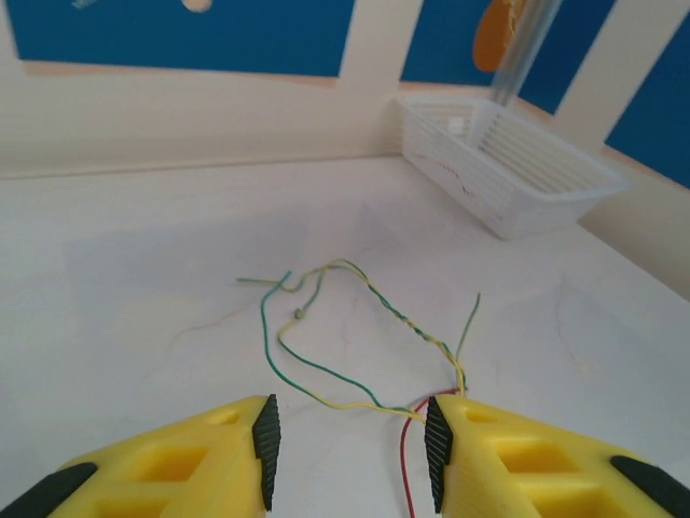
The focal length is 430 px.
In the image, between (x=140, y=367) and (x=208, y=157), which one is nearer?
(x=140, y=367)

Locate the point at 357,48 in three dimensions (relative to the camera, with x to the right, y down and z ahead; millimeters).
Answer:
(18, -327, 656)

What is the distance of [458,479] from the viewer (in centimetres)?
7.3

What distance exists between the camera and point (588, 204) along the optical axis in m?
0.646

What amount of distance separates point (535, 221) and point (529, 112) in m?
0.342

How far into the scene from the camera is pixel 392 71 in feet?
2.359

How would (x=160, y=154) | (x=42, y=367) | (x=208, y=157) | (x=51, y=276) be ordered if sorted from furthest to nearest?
1. (x=208, y=157)
2. (x=160, y=154)
3. (x=51, y=276)
4. (x=42, y=367)

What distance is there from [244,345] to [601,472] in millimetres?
357

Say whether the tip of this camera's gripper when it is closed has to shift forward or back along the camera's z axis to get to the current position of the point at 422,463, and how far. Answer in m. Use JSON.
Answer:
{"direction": "forward", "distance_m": 0.246}

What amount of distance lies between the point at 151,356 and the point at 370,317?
215 millimetres

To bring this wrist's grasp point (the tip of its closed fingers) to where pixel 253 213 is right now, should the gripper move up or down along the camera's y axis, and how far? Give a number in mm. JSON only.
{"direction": "up", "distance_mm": 94}

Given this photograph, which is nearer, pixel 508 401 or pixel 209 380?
pixel 209 380

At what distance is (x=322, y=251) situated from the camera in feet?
1.720

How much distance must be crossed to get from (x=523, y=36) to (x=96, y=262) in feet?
2.712

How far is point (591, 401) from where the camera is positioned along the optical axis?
433 mm

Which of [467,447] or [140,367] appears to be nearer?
[467,447]

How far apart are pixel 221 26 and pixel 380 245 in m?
0.347

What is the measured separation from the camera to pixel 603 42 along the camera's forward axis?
0.722 meters

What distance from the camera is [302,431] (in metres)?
0.339

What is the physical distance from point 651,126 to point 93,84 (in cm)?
82.0

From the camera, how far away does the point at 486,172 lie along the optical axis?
1.992ft

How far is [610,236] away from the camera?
75.7 centimetres

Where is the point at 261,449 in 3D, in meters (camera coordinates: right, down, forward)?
(-0.017, 0.038, 0.084)

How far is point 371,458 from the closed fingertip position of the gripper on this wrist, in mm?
271

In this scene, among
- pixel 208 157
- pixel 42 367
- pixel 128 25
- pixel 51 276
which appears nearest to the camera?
pixel 42 367

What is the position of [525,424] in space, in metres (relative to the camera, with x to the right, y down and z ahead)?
(0.032, 0.029, 0.074)

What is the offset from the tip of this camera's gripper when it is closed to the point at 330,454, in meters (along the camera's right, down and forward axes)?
(-0.013, 0.118, 0.235)
